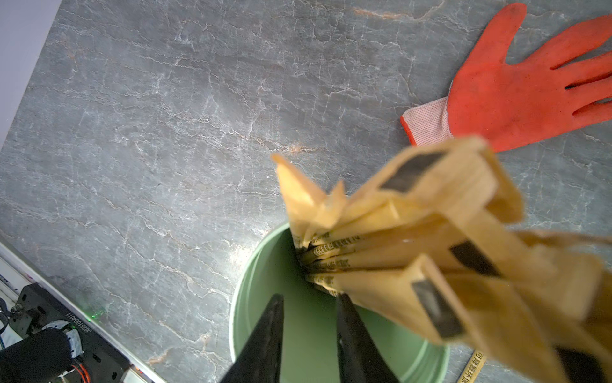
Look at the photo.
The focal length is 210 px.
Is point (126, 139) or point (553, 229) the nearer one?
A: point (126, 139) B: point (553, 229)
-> B: point (553, 229)
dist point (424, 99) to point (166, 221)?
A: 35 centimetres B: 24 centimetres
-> A: 35 centimetres
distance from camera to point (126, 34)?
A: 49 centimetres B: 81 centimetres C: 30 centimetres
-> C: 30 centimetres
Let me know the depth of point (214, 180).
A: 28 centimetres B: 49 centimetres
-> A: 28 centimetres
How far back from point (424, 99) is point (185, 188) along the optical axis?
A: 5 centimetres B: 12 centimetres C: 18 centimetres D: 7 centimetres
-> A: 5 centimetres
